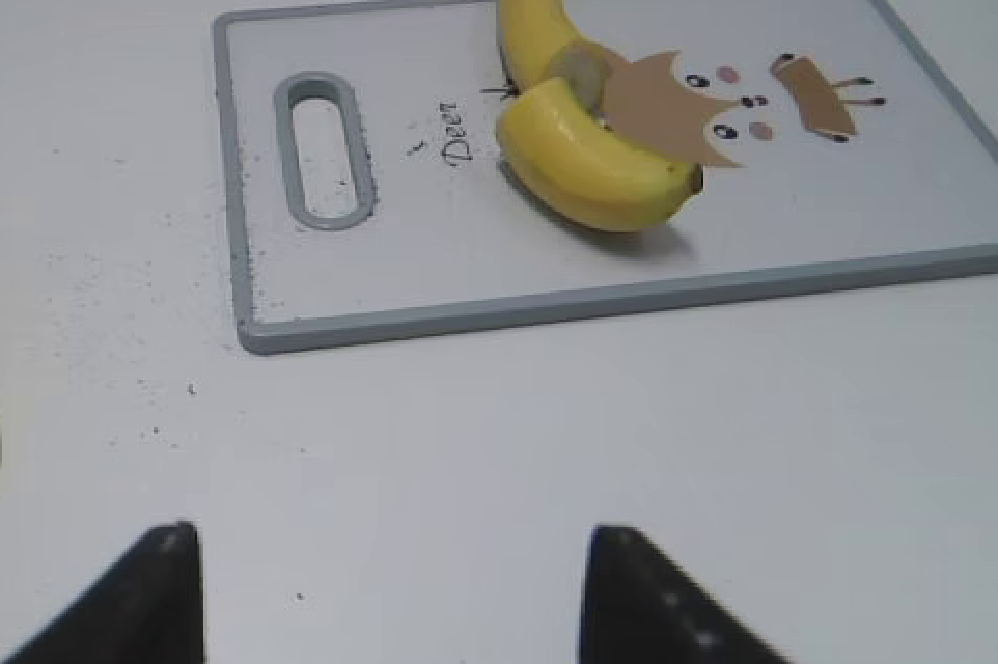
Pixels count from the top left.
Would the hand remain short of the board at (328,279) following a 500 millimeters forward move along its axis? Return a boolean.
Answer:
False
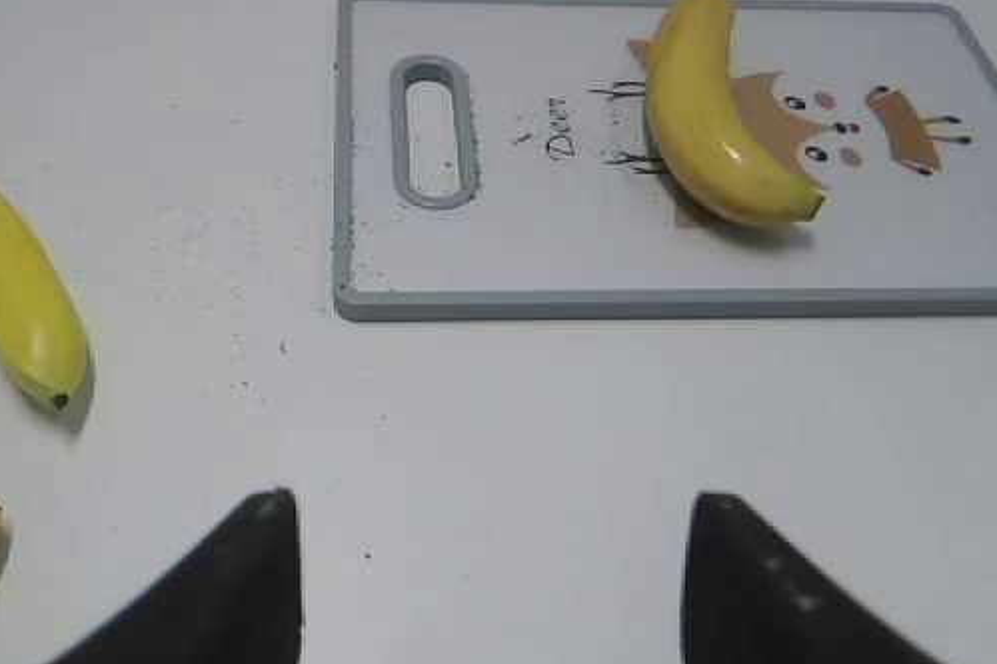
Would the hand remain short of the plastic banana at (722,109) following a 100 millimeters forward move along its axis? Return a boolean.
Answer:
True
